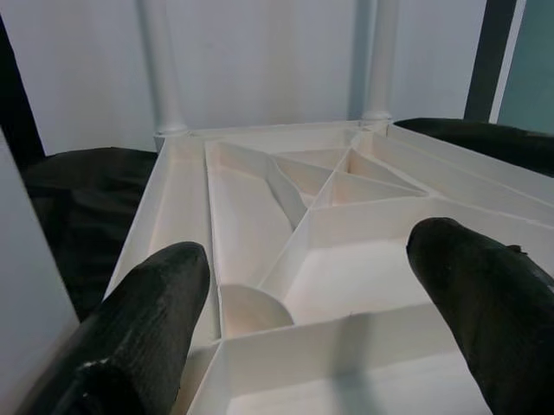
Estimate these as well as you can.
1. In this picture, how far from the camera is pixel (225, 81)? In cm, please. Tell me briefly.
Pixel (225, 81) appears at a camera distance of 54.0 cm.
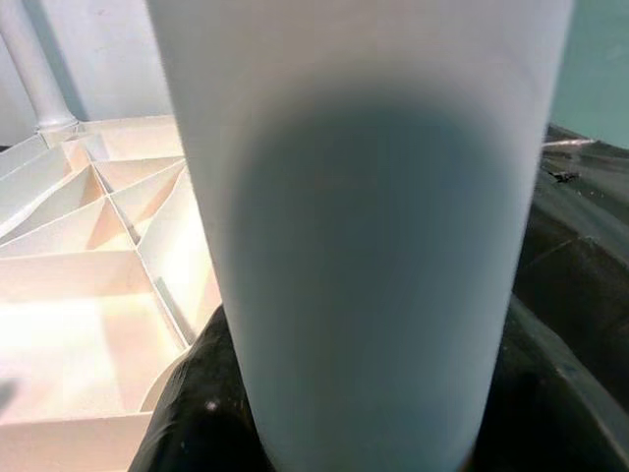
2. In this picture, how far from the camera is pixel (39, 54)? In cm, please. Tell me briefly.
Pixel (39, 54) appears at a camera distance of 46.5 cm.
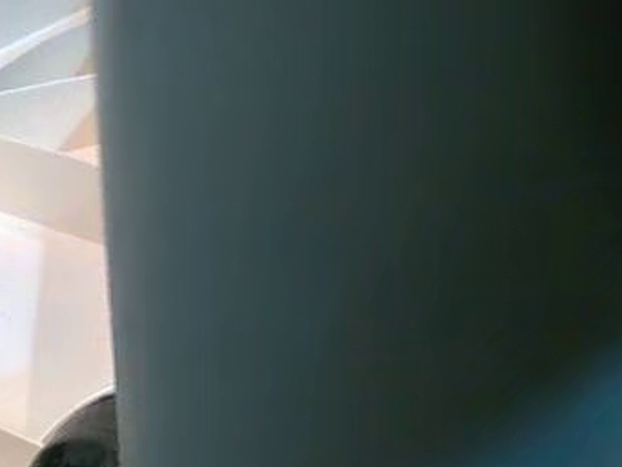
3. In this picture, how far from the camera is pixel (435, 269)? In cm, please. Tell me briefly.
Pixel (435, 269) appears at a camera distance of 5.2 cm.
